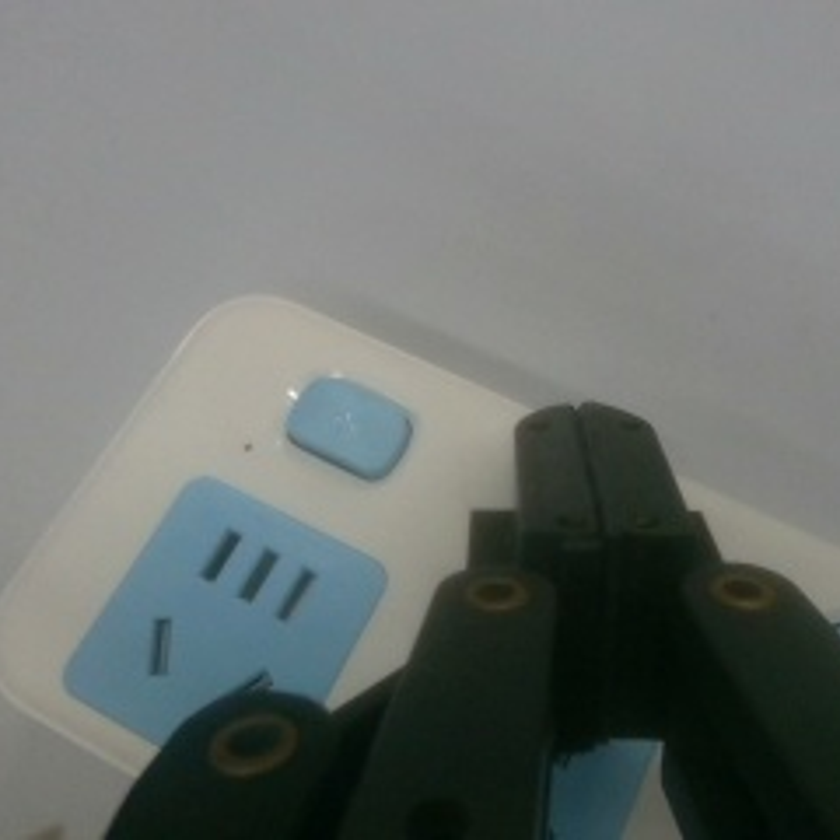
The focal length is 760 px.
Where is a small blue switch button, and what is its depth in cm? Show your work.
Position in the image: (348, 425)
Endpoints: (299, 400), (403, 451)
Span in pixels = √((403 - 299)² + (451 - 400)²) = 116 px
True span ≈ 1.8 cm
Depth = focal length × true span / span in pixels = 760 × 1.8 / 116 = 11.8 cm
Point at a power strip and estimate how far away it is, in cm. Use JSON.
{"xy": [257, 540], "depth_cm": 11.0}
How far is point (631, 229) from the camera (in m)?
0.166
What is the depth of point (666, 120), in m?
0.177
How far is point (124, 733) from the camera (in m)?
0.101
